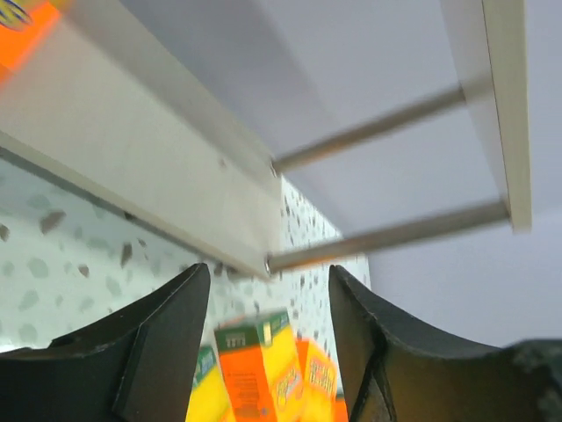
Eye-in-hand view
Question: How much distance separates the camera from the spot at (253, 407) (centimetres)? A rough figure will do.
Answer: It's 37 cm away.

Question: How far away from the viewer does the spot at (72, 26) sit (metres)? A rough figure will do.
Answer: 0.28 m.

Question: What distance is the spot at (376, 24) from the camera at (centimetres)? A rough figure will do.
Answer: 44 cm, roughly.

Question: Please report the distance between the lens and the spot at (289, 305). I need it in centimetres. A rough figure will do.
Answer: Around 58 cm.

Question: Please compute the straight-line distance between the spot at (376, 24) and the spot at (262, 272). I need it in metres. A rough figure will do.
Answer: roughly 0.35 m

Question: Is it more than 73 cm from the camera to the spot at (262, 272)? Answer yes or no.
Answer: no

